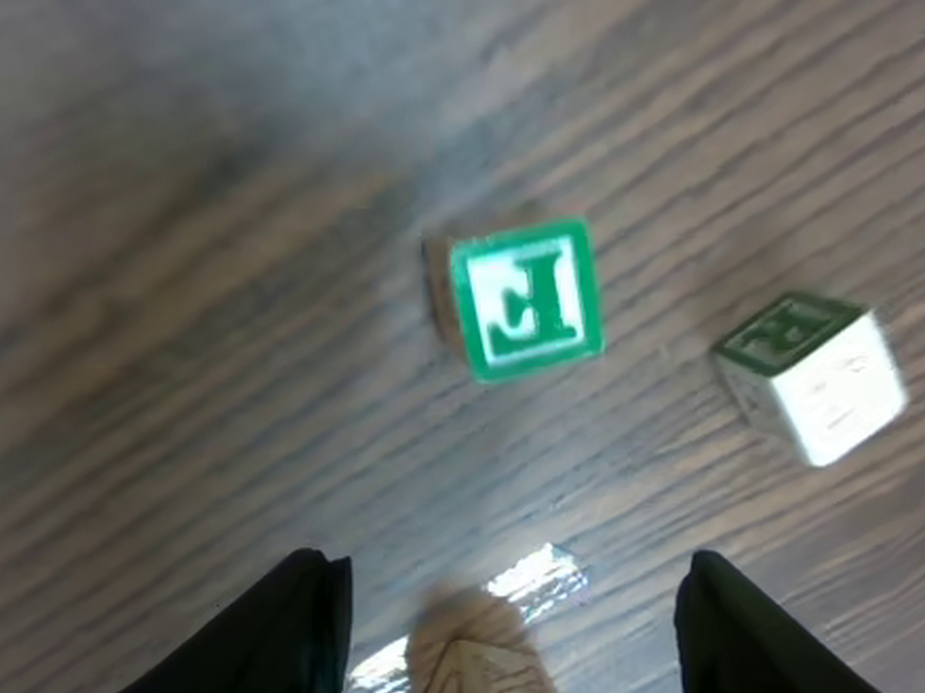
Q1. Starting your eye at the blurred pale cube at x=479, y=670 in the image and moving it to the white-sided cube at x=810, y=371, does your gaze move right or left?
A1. Right

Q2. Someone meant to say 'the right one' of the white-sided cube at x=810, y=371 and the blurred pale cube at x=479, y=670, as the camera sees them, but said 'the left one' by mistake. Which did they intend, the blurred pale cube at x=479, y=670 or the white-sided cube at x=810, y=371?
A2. The white-sided cube

